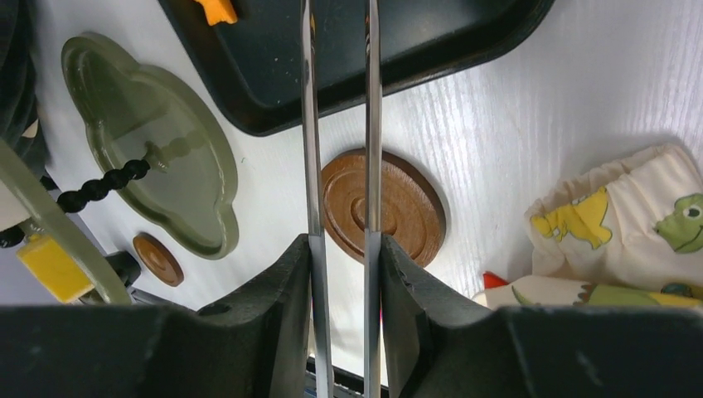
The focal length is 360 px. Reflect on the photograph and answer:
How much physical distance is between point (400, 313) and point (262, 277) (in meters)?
0.04

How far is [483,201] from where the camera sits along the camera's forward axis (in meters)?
0.23

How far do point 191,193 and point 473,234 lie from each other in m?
0.33

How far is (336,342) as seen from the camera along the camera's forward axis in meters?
0.44

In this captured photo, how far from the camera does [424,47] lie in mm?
197

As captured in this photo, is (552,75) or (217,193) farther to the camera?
(217,193)

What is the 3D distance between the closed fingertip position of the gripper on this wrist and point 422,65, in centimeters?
10.5

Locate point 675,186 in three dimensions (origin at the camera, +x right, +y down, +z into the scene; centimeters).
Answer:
(14.4, -0.6, 15.7)

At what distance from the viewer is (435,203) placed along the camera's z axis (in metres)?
0.24

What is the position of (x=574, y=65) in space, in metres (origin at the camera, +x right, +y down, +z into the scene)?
(0.106, -0.064, 0.167)

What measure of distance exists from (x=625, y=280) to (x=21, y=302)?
0.95 meters

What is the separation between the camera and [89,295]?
0.32m

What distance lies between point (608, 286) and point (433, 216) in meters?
0.11

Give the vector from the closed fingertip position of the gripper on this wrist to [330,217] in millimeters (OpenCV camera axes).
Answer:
(-15, -2, 153)

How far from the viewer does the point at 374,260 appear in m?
0.12

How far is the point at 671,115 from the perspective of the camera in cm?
15.8

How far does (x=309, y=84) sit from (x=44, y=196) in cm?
25.0

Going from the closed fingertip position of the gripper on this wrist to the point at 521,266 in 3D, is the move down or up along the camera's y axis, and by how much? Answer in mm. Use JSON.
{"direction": "down", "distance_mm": 28}

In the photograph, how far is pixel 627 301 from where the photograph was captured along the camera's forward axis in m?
0.15

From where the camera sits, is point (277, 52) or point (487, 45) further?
point (277, 52)

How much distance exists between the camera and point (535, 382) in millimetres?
30

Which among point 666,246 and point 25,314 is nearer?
point 25,314

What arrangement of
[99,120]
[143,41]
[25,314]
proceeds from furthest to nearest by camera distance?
[99,120] > [143,41] > [25,314]

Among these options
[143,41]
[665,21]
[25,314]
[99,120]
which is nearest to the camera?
[25,314]

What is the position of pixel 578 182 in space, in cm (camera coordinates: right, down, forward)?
(11.4, -0.9, 17.8)

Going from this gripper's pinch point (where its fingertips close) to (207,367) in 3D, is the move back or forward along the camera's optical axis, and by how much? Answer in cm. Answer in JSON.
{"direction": "back", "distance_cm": 10.8}

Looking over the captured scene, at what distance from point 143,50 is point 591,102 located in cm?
36.4
